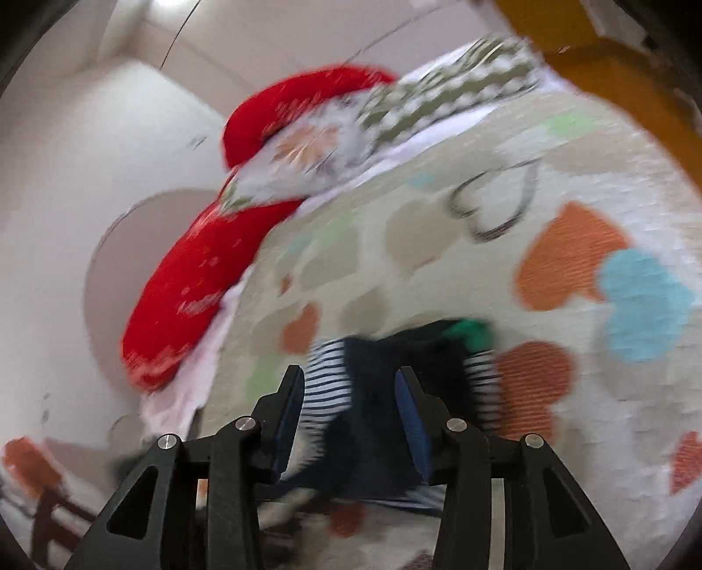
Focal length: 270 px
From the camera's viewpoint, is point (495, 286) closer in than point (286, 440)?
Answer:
Nope
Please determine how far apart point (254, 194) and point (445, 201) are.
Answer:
52.2 cm
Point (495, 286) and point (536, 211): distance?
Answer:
9.1 cm
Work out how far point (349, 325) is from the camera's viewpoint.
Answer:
32.5 cm
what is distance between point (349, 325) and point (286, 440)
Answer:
24.7 cm
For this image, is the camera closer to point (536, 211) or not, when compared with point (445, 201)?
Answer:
Yep
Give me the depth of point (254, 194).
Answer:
64.2 cm
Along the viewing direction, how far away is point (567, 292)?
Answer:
15.5 cm
